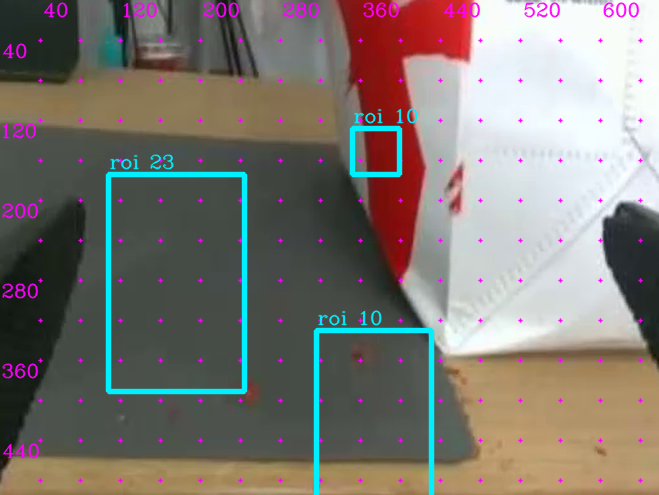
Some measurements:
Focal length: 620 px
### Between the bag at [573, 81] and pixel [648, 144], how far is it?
2.0 inches.

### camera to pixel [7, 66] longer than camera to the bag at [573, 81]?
Yes.

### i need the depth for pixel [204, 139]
25.1 inches.

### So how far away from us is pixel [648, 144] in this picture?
13.5 inches.

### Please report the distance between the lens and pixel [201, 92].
31.5 inches.

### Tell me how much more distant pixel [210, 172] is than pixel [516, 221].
8.6 inches.

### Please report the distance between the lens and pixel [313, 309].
15.3 inches.

